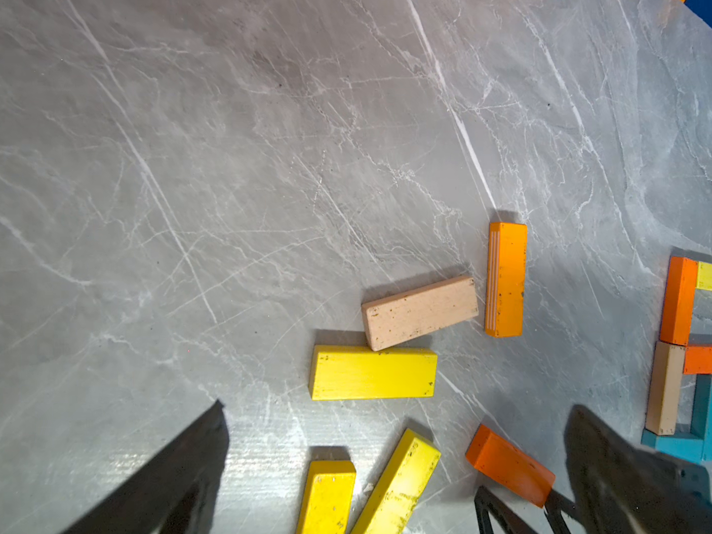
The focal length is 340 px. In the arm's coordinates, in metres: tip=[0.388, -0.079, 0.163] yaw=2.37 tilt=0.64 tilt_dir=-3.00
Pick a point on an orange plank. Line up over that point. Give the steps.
Orange plank: pixel (681, 281)
Where the gripper would land: (309, 318)
Error right in the picture ~ 0.395 m
Error up in the picture ~ 0.004 m
Picture right, in the arm's axes = (cos(yaw), sin(yaw)) = (cos(2.37), sin(2.37)) = (-0.717, 0.697)
Picture up, in the arm's axes = (-sin(yaw), cos(yaw)) = (-0.697, -0.717)
Move = error right * picture right + error up * picture up = 0.395 * (-0.717, 0.697) + 0.004 * (-0.697, -0.717) = (-0.286, 0.272) m
Goal = tip + move = (0.388, -0.079) + (-0.286, 0.272) = (0.102, 0.193) m
Length of the move = sqrt((-0.286)**2 + 0.272**2) = 0.395 m
Lined up already (within 0.02 m)? 0.395 >= 0.02, so no
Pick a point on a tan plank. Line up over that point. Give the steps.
Tan plank: pixel (401, 317)
Where the gripper would land: (309, 318)
Error right in the picture ~ 0.062 m
Error up in the picture ~ -0.002 m
Picture right, in the arm's axes = (cos(yaw), sin(yaw)) = (cos(2.37), sin(2.37)) = (-0.717, 0.697)
Picture up, in the arm's axes = (-sin(yaw), cos(yaw)) = (-0.697, -0.717)
Move = error right * picture right + error up * picture up = 0.062 * (-0.717, 0.697) + (-0.002) * (-0.697, -0.717) = (-0.043, 0.045) m
Goal = tip + move = (0.388, -0.079) + (-0.043, 0.045) = (0.345, -0.034) m
Length of the move = sqrt((-0.043)**2 + 0.045**2) = 0.062 m
Lined up already (within 0.02 m)? 0.062 >= 0.02, so no
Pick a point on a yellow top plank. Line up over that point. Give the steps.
Yellow top plank: pixel (411, 466)
Where the gripper would land: (309, 318)
Error right in the picture ~ 0.071 m
Error up in the picture ~ -0.104 m
Picture right, in the arm's axes = (cos(yaw), sin(yaw)) = (cos(2.37), sin(2.37)) = (-0.717, 0.697)
Picture up, in the arm's axes = (-sin(yaw), cos(yaw)) = (-0.697, -0.717)
Move = error right * picture right + error up * picture up = 0.071 * (-0.717, 0.697) + (-0.104) * (-0.697, -0.717) = (0.022, 0.124) m
Goal = tip + move = (0.388, -0.079) + (0.022, 0.124) = (0.410, 0.045) m
Length of the move = sqrt(0.022**2 + 0.124**2) = 0.126 m
Lined up already (within 0.02 m)? 0.126 >= 0.02, so no
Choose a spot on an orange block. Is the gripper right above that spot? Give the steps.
Orange block: pixel (499, 460)
Where the gripper would land: (309, 318)
Error right in the picture ~ 0.147 m
Error up in the picture ~ -0.118 m
Picture right, in the arm's axes = (cos(yaw), sin(yaw)) = (cos(2.37), sin(2.37)) = (-0.717, 0.697)
Picture up, in the arm's axes = (-sin(yaw), cos(yaw)) = (-0.697, -0.717)
Move = error right * picture right + error up * picture up = 0.147 * (-0.717, 0.697) + (-0.118) * (-0.697, -0.717) = (-0.023, 0.187) m
Goal = tip + move = (0.388, -0.079) + (-0.023, 0.187) = (0.365, 0.108) m
Length of the move = sqrt((-0.023)**2 + 0.187**2) = 0.188 m
Lined up (within 0.02 m)? 0.188 >= 0.02, so no
